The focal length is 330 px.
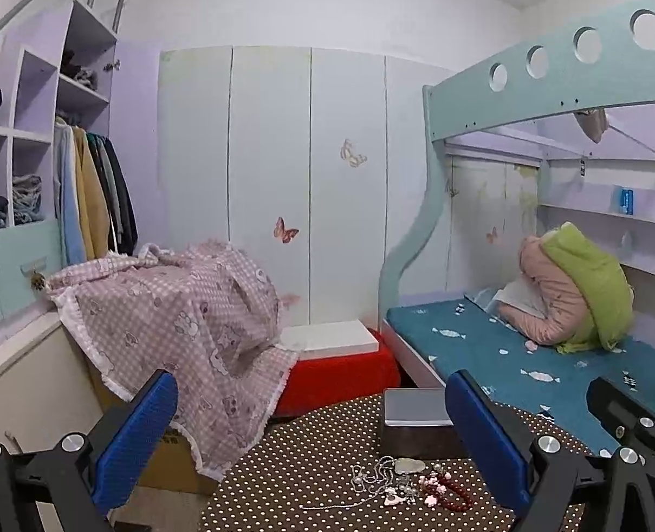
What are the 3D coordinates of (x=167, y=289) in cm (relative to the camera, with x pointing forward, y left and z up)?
(83.5, 43.8, -6.0)

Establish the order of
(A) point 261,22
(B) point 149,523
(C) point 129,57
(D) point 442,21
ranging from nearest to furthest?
(B) point 149,523 < (C) point 129,57 < (A) point 261,22 < (D) point 442,21

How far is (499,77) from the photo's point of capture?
3.520 feet

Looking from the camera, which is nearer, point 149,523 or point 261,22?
point 149,523

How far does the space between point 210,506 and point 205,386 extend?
0.574m

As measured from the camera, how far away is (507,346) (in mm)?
1302

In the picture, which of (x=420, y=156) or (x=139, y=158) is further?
(x=420, y=156)

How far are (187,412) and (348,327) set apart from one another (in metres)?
0.973

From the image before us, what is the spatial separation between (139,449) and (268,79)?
1704 millimetres

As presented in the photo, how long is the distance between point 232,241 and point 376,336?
895 mm

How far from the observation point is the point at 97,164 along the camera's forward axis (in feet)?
3.429

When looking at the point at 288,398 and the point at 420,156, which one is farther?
the point at 420,156

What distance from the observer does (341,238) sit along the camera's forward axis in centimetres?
168.9

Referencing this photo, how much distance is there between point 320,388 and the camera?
56.29 inches

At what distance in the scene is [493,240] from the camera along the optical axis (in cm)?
186.1

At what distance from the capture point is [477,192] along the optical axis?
5.830ft

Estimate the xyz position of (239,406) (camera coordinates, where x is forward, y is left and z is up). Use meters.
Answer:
(0.962, 0.278, -0.445)

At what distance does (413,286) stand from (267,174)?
0.982 meters

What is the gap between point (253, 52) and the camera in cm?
139.9

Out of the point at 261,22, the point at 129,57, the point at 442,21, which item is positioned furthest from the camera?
the point at 442,21

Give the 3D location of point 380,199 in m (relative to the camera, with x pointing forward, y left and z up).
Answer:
(1.686, -0.275, 0.344)

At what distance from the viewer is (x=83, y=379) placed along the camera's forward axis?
31.84 inches

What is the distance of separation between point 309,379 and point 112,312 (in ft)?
2.909
